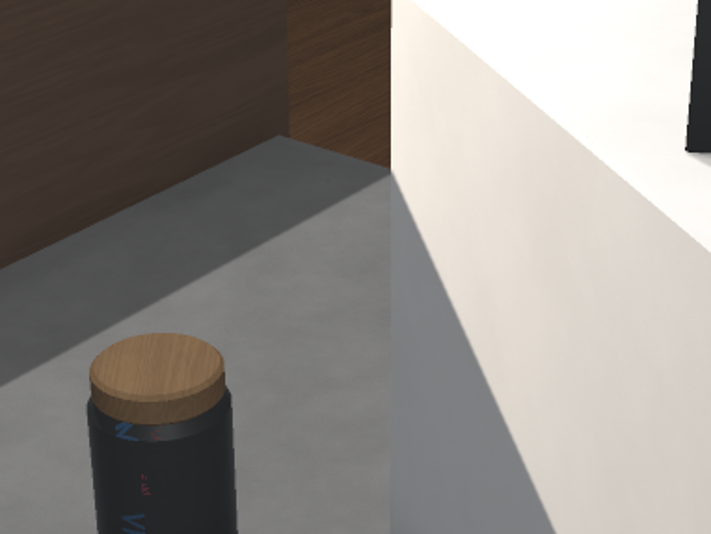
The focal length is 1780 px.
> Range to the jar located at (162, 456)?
about 0.757 m
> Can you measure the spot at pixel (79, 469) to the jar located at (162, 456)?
about 0.132 m
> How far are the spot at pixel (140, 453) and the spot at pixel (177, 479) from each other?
about 0.020 m
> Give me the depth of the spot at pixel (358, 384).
about 0.947 m
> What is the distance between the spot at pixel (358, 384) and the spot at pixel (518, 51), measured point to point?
about 0.352 m
